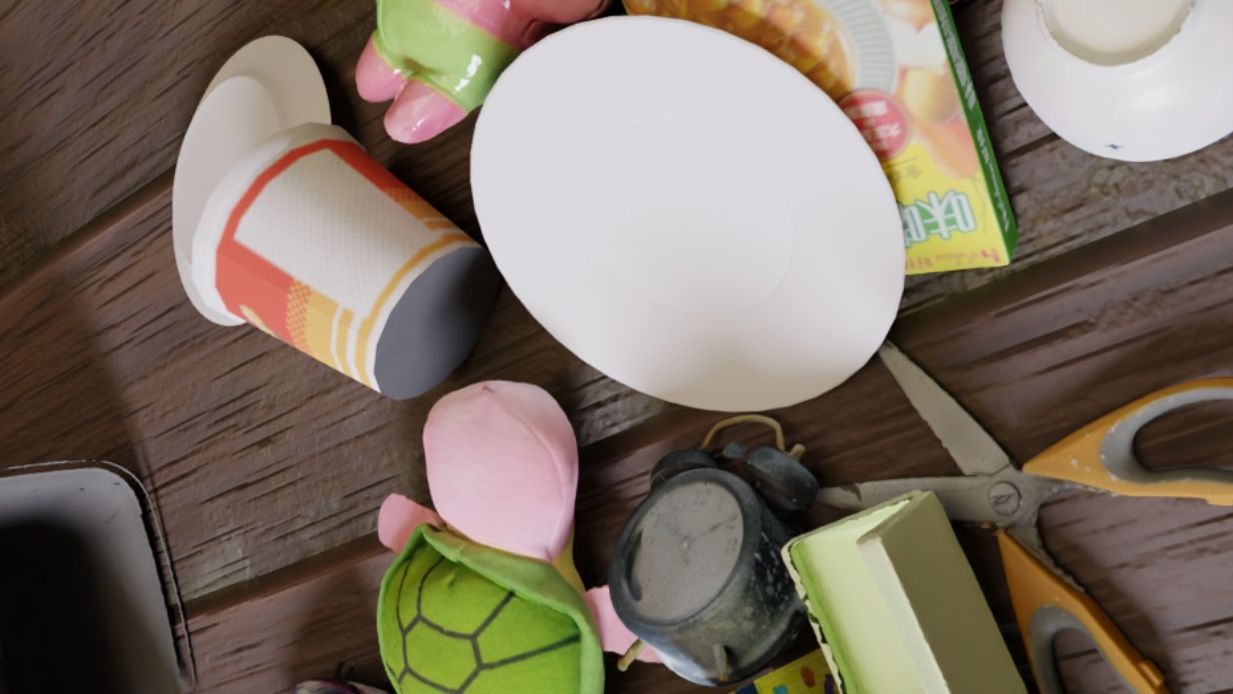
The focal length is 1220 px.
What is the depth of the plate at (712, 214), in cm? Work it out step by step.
Opposite edges: (474, 214), (899, 214)
Actual size ~ 19.3 cm
Size in the image = 899 - 474 = 425 px
Distance = focal length * actual size / size in the image = 1220 * 19.3 / 425 = 55.4 cm
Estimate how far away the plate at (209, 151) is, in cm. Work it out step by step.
Opposite edges: (298, 43), (185, 293)
Actual size ~ 17.6 cm
Size in the image = sqrt((298 - 185)**2 + (293 - 43)**2) = 274 px
Distance = focal length * actual size / size in the image = 1220 * 17.6 / 274 = 78.4 cm
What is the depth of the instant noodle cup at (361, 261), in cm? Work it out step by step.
Opposite edges: (221, 178), (454, 372)
Actual size ~ 16.7 cm
Size in the image = sqrt((454 - 221)**2 + (372 - 178)**2) = 303 px
Distance = focal length * actual size / size in the image = 1220 * 16.7 / 303 = 67.2 cm
